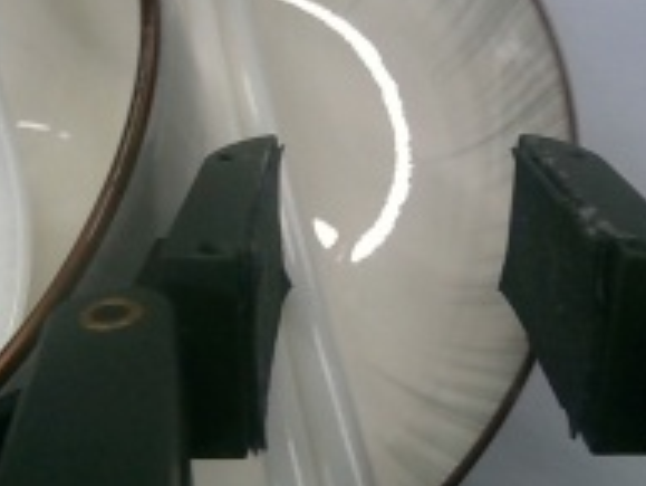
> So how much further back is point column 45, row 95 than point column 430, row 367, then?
2.3 cm
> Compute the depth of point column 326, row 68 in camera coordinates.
15.8 cm
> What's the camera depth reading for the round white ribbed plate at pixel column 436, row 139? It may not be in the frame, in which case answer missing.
14.5 cm
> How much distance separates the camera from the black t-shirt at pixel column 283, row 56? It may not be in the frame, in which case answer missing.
missing
